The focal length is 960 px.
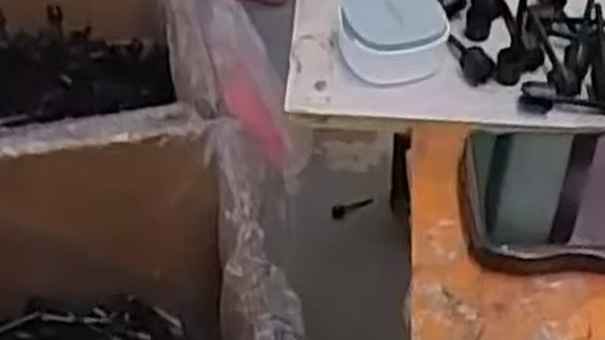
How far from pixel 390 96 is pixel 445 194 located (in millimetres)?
73

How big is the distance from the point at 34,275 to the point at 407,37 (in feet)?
1.74

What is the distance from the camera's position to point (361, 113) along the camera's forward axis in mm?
478

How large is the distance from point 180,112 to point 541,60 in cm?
43.1

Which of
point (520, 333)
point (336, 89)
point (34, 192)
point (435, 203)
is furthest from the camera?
point (34, 192)

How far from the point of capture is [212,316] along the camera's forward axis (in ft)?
3.20

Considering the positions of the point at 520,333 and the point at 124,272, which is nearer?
the point at 520,333

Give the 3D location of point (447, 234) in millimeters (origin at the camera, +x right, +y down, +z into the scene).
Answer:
(65, 29, 427)

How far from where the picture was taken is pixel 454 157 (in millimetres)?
452

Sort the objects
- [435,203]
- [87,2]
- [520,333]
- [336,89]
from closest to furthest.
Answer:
[520,333], [435,203], [336,89], [87,2]

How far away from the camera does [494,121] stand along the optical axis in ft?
1.55

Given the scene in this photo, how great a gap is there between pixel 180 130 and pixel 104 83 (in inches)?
10.14

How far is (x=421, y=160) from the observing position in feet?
1.49

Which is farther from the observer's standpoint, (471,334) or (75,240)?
(75,240)

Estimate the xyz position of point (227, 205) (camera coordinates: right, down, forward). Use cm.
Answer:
(-6.0, 2.9, 79.8)

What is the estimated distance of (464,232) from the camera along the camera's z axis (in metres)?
0.43

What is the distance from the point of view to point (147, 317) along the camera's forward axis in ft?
3.22

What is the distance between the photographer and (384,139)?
141.4 centimetres

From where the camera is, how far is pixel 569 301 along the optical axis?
394 millimetres

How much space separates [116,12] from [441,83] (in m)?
0.67

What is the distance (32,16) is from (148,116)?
0.31m

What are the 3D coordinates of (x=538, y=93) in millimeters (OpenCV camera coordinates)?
(119, -39, 474)

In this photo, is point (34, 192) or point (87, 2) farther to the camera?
point (87, 2)
